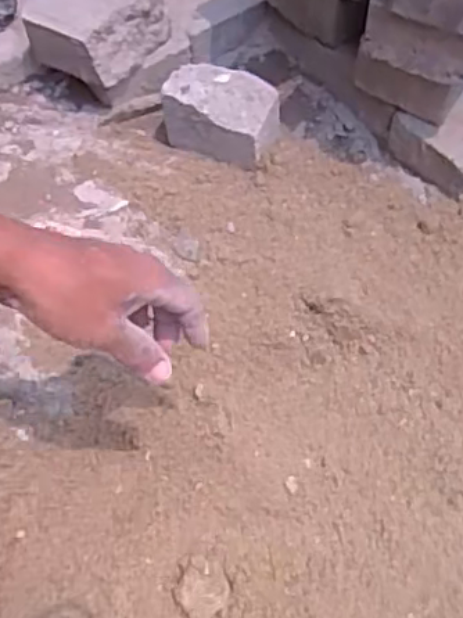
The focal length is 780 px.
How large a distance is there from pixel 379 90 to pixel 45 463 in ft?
1.58

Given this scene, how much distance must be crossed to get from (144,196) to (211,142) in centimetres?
9.0

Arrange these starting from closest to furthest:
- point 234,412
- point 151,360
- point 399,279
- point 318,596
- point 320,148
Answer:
1. point 151,360
2. point 318,596
3. point 234,412
4. point 399,279
5. point 320,148

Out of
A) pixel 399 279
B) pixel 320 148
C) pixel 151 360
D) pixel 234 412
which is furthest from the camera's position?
pixel 320 148

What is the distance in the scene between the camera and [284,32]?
874mm

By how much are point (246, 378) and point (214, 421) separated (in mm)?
73

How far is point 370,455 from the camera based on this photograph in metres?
0.63

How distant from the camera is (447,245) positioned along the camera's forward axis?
2.451 ft

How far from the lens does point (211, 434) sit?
0.61 meters

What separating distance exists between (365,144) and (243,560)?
0.45 meters

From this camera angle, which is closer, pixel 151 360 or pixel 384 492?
pixel 151 360

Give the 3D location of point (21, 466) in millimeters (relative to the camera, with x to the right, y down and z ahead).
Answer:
(-172, 129, 633)

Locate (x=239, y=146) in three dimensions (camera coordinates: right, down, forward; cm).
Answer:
(0.8, -16.6, 80.4)

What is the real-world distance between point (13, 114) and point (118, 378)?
0.36 metres

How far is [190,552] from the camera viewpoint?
575 mm

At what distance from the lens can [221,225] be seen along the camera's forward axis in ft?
2.54

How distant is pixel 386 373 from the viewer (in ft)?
2.22

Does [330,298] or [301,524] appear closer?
[301,524]

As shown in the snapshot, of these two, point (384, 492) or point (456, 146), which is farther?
point (456, 146)

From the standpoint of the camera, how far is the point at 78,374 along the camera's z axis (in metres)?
0.68

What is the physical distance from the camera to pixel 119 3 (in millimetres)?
771

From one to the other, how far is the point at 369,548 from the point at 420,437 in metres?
0.10

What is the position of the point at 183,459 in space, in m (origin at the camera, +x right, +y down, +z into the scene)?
(-0.038, 0.118, 0.611)
